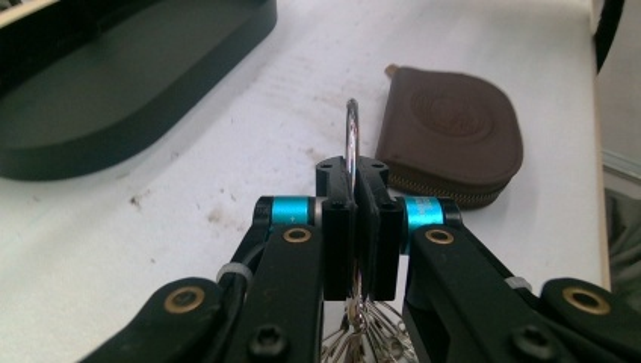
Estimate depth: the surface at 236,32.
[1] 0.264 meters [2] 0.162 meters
1
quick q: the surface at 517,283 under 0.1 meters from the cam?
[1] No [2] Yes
2
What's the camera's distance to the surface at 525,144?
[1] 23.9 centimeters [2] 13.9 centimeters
1
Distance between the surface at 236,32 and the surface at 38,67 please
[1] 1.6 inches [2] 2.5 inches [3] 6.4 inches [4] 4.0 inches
3
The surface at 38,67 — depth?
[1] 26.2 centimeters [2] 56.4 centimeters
1
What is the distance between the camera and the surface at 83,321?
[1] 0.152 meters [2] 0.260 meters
1
